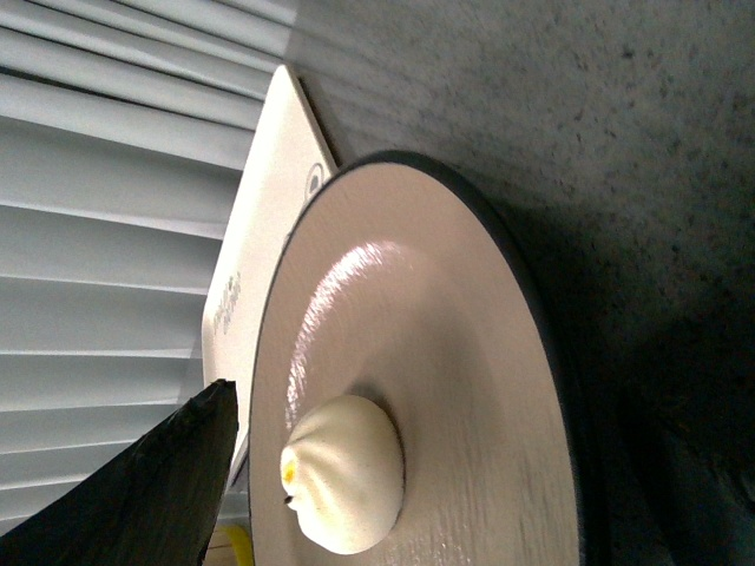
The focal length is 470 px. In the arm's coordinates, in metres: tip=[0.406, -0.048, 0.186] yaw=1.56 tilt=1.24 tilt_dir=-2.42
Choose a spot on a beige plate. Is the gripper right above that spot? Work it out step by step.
Beige plate: at (396, 305)
Going straight down, the gripper lands at: (517, 397)
Gap right in the picture ≈ -0.080 m
Gap up in the picture ≈ 0.039 m
Picture right, in the arm's axes = (cos(yaw), sin(yaw)) = (cos(1.56), sin(1.56)) = (0.011, 1.000)
Picture up, in the arm's axes = (-sin(yaw), cos(yaw)) = (-1.000, 0.011)
Move = gap right × picture right + gap up × picture up = -0.080 × (0.011, 1.000) + 0.039 × (-1.000, 0.011) = (-0.040, -0.080) m
New position = tip + move = (0.406, -0.048) + (-0.040, -0.080) = (0.366, -0.128) m
Distance to move = √((-0.040)² + (-0.080)²) = 0.089 m
Lined up (within 0.02 m)? 0.089 ≥ 0.02, so no
